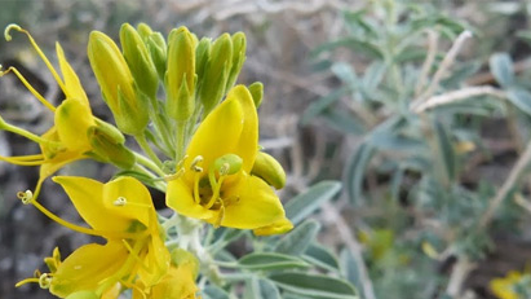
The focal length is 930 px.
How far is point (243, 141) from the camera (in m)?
0.11
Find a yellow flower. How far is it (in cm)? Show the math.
Location: (65, 118)
Opposite edges: (36, 196), (57, 43)
Size in the image = sqrt((57 - 36)^2 + (196 - 43)^2) = 154 px
Real size: about 1.9 cm
Depth = focal length * real size / size in the image = 930 * 1.9 / 154 = 11.5 cm
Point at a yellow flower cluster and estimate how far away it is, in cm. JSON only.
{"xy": [124, 203], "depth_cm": 10.5}
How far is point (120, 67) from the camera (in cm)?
11.5
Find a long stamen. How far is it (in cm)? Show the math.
Location: (65, 223)
Opposite edges: (17, 194), (123, 237)
Size in the image = sqrt((123 - 17)^2 + (237 - 194)^2) = 114 px
Real size: about 1.4 cm
Depth = focal length * real size / size in the image = 930 * 1.4 / 114 = 11.4 cm
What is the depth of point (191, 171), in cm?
11.1
